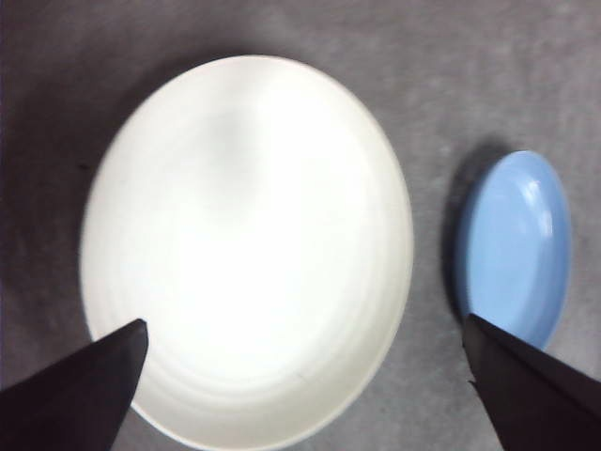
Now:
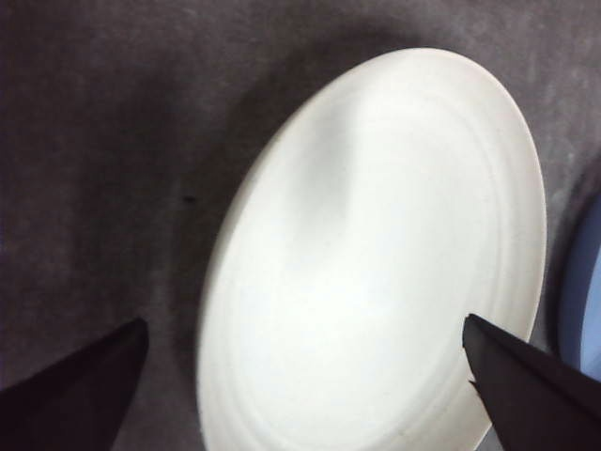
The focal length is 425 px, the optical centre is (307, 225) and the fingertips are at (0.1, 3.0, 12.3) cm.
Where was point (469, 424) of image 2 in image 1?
[359, 367]
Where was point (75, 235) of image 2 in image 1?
out of view
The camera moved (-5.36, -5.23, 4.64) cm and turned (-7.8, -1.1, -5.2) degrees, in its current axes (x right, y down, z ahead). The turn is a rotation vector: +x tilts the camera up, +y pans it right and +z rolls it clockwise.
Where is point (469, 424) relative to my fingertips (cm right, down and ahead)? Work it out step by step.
Match in image 1: (359, 367)
Lens distortion: small
Without the rotation = (359, 367) rotated by (7.8, 1.1, 5.2) degrees = (355, 310)
Parallax in x = 355 - 469 = -114 px
Pixels from centre = 355 - 307 = 48 px
Depth = (focal length · move right - pixels from centre · move ahead) / parallax = (425 · (-5.36) - 48 · 4.64) / (-114) = (-2278 - 222.72) / (-114) = -2500.72 / (-114) = 21.9 cm
Right of the camera ≈ 8.2 cm
Down from the camera ≈ 10.1 cm
Offset = (right, down, depth) - fingertips = (8.2, 10.1, 21.9) - (0.1, 3.0, 12.3) = (8.1, 7.1, 9.6) cm
Is that point where the fingertips would close? no
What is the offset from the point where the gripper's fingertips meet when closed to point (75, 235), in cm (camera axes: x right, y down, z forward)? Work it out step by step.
Match in image 1: out of view, so can't triangulate
Depth by eye ≈ 12.2 cm
Right of the camera = (x - centre x) · depth / focal length = (75 - 307) · 12.2 / 425 = -6.7 cm
Down from the camera = (y - centre y) · depth / focal length = (235 - 225) · 12.2 / 425 = 0.3 cm
Offset = (right, down, depth) - fingertips = (-6.7, 0.3, 12.2) - (0.1, 3.0, 12.3) = (-6.8, -2.7, -0.1) cm
Is that point where the fingertips would close? no
